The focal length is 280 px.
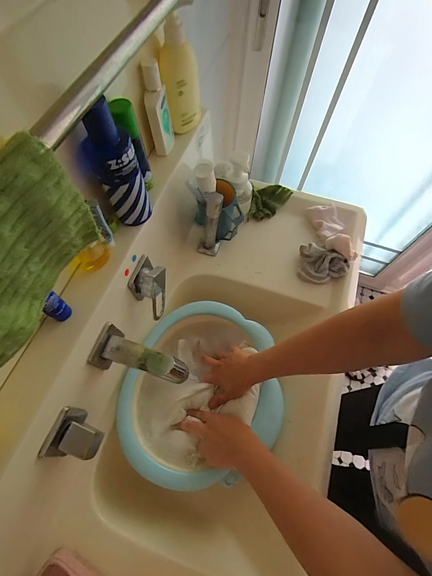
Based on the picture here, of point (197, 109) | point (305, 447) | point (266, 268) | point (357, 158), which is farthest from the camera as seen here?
point (357, 158)

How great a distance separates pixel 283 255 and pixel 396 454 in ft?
1.30

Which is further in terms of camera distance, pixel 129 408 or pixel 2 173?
pixel 129 408

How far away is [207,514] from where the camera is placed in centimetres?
45.1

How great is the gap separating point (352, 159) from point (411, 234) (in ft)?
1.50

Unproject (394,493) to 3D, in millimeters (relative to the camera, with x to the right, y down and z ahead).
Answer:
(224, 259, 351)

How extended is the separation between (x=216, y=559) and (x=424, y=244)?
1326 mm

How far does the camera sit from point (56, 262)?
0.24 meters

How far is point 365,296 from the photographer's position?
1525mm

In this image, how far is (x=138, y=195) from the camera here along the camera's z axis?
40.5 cm

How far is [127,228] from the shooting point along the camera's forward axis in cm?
42.5

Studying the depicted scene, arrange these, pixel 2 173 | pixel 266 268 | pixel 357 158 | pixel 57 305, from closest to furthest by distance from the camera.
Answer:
pixel 2 173, pixel 57 305, pixel 266 268, pixel 357 158

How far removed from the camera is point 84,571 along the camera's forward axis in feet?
1.17

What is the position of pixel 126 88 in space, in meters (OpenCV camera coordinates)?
(-0.133, -0.294, 0.417)

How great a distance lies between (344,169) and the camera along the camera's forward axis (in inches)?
55.68

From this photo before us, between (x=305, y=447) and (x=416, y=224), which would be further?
(x=416, y=224)

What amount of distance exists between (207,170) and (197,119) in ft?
0.41

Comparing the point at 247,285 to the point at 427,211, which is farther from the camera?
the point at 427,211

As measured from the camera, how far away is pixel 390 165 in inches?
57.61

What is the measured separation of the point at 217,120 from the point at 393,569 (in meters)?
1.32

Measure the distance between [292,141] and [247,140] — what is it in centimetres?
27.4

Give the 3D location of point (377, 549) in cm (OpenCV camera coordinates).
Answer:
(14.5, 23.7, 25.0)

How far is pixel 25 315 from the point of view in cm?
21.8
